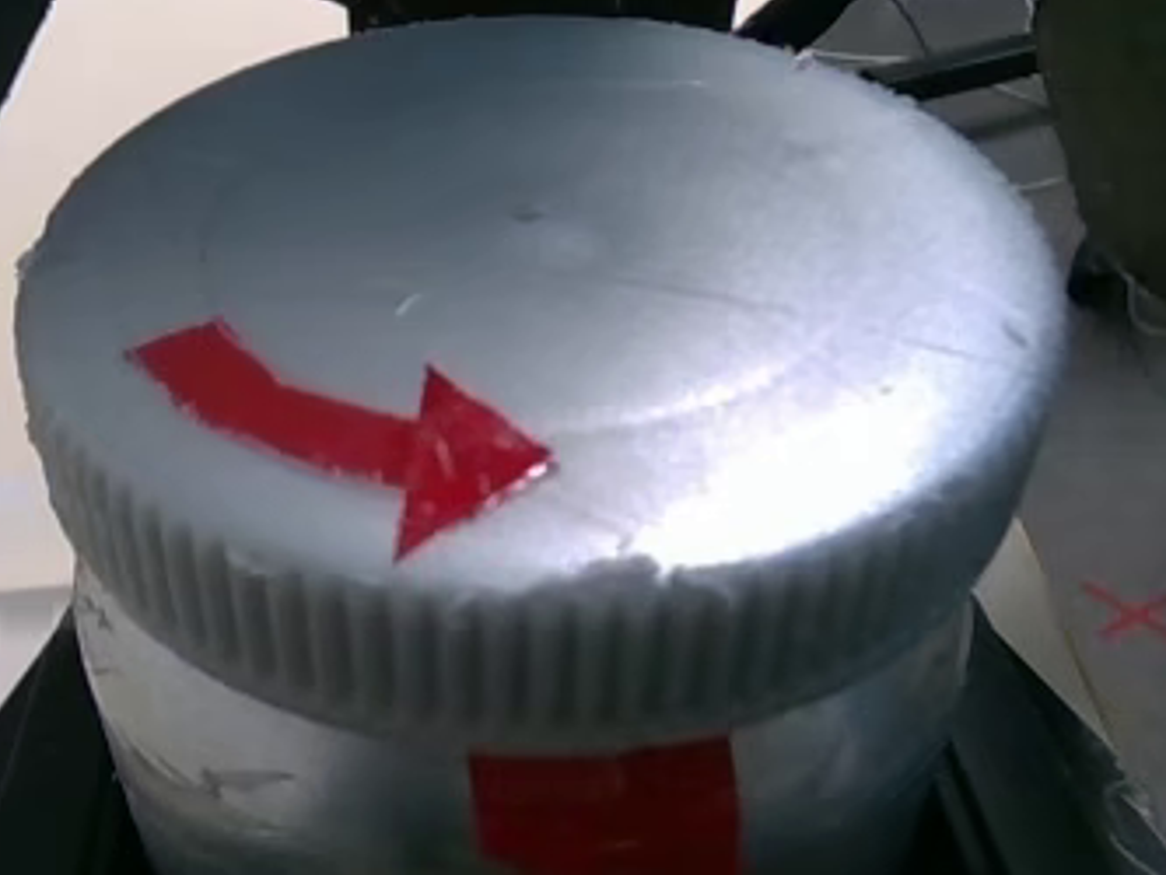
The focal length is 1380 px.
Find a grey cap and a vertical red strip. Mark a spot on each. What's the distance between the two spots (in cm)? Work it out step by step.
Grey cap: at (526, 379), depth ≈ 7.6 cm
Vertical red strip: at (621, 848), depth ≈ 7.5 cm
Difference in the image plane ≈ 2.6 cm
Depth difference = 7.6 - 7.5 = 0.1 cm
Distance = √(difference in the image plane² + depth difference²) = √(2.6² + 0.1²) = 2.6 cm
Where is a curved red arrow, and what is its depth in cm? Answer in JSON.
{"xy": [456, 456], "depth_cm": 7.1}
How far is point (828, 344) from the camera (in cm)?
7.7
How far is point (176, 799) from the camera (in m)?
0.087
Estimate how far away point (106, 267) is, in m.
0.084
